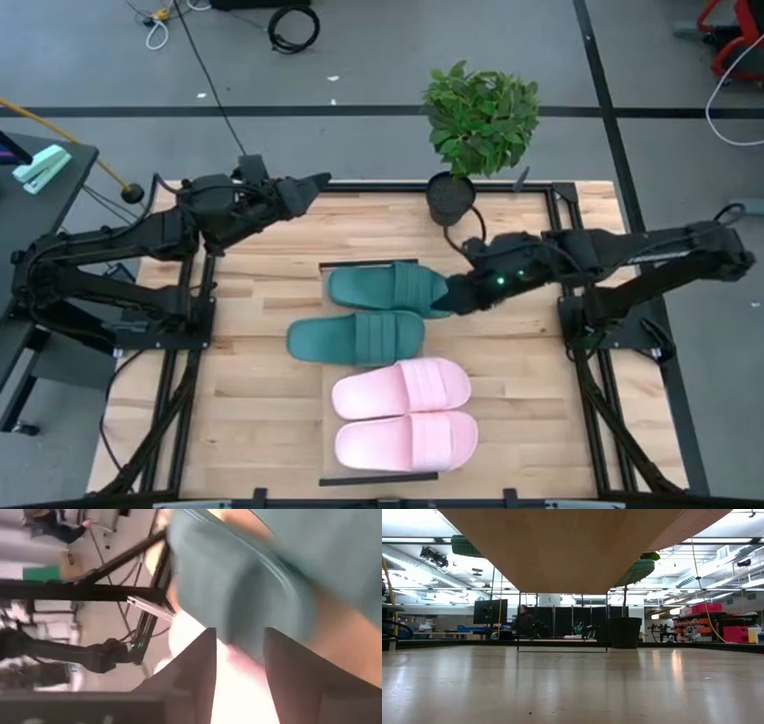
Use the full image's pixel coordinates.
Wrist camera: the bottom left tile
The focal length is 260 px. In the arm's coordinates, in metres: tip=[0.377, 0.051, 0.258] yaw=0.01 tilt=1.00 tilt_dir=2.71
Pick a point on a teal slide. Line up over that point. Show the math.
Teal slide: pixel (347, 535)
Where the gripper would land: (379, 620)
Gap right in the picture: about -0.020 m
Gap up in the picture: about 0.065 m
Picture right, in the arm's axes = (cos(yaw), sin(yaw)) = (cos(0.01), sin(0.01)) = (1.000, 0.010)
Picture up, in the arm's axes = (-sin(yaw), cos(yaw)) = (-0.010, 1.000)
Move = gap right * picture right + gap up * picture up = -0.020 * (1.000, 0.010) + 0.065 * (-0.010, 1.000) = (-0.021, 0.065) m
Target = tip + move = (0.377, 0.051) + (-0.021, 0.065) = (0.356, 0.116) m
Distance to move = sqrt((-0.021)^2 + 0.065^2) = 0.068 m
Lined up already (within 0.02 m)? 0.068 >= 0.02, so no
